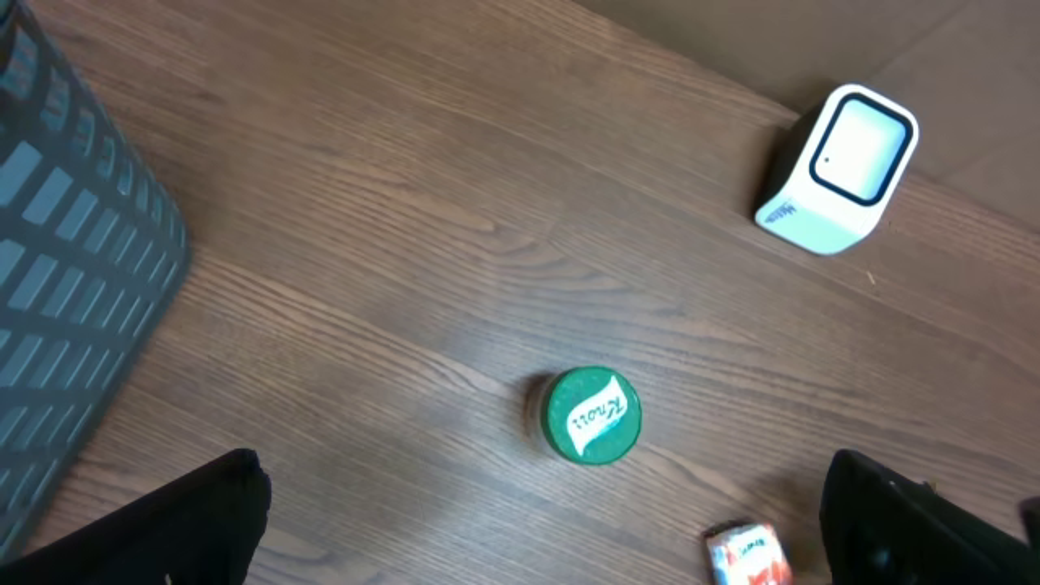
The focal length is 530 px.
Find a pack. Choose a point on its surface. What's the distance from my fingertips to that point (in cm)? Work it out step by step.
Where the fingertips would meet: pixel (516, 480), depth ≈ 9.5 cm
Pack: pixel (748, 558), depth ≈ 40.9 cm
Forward = object depth - fingertip depth = 40.9 - 9.5 = 31.4 cm
Right of the fingertips ≈ 17.8 cm
Down from the fingertips ≈ 17.3 cm
Total distance = √(forward² + right² + down²) = √(31.4² + 17.8² + 17.3²) = 40.0 cm
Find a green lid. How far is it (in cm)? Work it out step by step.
Pixel: (589, 416)
Edge pixels: (541, 416), (642, 416)
Apparent span = 642 - 541 = 101 px
Real span ≈ 6.8 cm
Depth = focal length × real span / apparent span = 530 × 6.8 / 101 = 35.7 cm
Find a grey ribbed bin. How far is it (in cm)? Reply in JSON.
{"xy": [65, 277], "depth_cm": 25.5}
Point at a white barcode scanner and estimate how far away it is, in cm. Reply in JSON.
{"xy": [837, 168], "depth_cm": 45.0}
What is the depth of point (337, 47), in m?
0.469
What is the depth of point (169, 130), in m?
0.425
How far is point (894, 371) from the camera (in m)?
0.496
